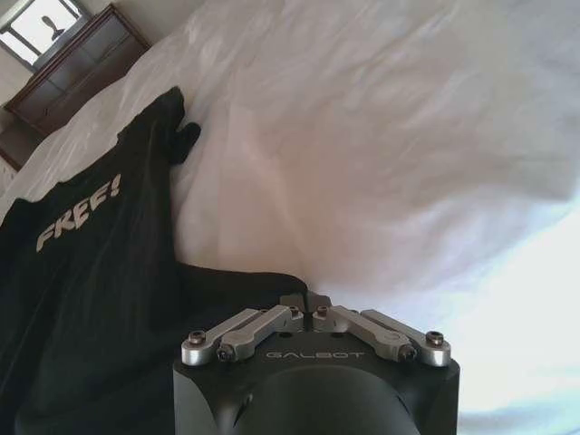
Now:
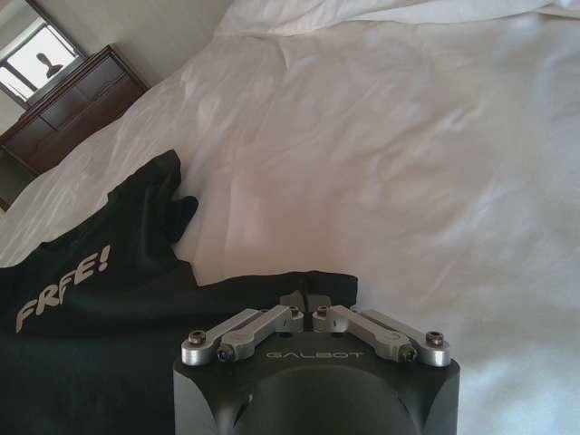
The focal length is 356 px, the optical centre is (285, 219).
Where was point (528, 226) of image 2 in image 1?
[485, 102]
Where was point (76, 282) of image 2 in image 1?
[92, 207]
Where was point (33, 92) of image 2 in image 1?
[38, 56]
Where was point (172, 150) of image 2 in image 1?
[176, 87]
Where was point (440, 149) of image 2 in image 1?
[418, 53]
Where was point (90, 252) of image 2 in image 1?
[102, 182]
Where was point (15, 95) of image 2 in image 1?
[22, 59]
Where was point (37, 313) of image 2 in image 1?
[55, 236]
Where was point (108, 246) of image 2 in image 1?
[119, 175]
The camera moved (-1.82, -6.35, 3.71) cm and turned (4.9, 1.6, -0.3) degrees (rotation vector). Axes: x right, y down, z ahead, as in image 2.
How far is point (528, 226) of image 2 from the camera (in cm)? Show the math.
In image 1: (485, 102)
Lens distortion: small
Corrected for the turn = (485, 102) rotated by (-4.9, -1.6, 0.3) degrees = (468, 137)
Disparity in y = 137 − 226 = -89 px
Pixels from centre = 137 − 219 = -82 px
Depth = (focal length × move down − pixels from centre × move ahead) ÷ disparity = (356 × (-6.35) − (-82) × 3.71) ÷ (-89) = (-2260.6 − (-304.22)) ÷ (-89) = -1956.38 ÷ (-89) = 22.0 cm
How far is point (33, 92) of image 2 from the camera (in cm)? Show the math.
In image 1: (38, 56)
Lens distortion: small
Corrected for the turn = (38, 56) rotated by (-4.9, -1.6, 0.3) degrees = (33, 87)
Disparity in y = 87 − 92 = -5 px, too small to triangulate
Depth ≈ 296.7 cm
